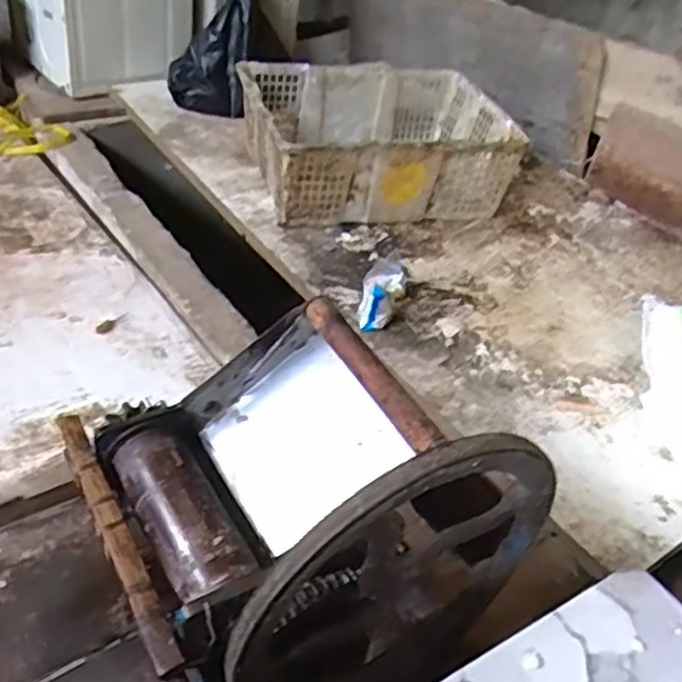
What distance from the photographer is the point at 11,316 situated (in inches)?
40.84

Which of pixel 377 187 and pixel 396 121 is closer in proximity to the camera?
pixel 377 187

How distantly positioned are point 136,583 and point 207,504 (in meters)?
0.072

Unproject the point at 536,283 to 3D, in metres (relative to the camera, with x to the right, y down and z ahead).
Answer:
(0.332, -0.098, 1.238)

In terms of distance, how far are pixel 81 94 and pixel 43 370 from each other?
0.839m

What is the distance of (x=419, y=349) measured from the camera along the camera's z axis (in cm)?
105.5

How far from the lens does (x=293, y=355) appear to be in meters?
0.604

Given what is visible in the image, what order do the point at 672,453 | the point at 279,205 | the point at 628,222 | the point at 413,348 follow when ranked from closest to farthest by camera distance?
the point at 672,453
the point at 413,348
the point at 279,205
the point at 628,222

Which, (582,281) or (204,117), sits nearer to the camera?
(582,281)

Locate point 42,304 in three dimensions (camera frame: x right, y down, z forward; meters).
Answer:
(-0.436, -0.053, 1.065)

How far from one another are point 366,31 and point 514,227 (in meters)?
0.887

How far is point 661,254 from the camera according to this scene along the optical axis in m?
1.376

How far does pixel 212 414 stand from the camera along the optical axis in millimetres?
593

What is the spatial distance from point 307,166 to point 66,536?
2.259 feet

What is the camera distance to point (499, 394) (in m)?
1.005

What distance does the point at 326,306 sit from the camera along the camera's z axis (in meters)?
0.570

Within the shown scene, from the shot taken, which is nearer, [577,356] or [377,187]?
[577,356]

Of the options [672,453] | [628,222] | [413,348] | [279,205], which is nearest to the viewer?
[672,453]

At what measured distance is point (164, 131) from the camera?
1.484m

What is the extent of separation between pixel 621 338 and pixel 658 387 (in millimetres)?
189

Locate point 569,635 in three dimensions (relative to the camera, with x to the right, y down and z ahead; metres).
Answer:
(0.154, 0.198, 0.490)

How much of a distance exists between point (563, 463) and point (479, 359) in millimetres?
203

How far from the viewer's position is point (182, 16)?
62.57 inches
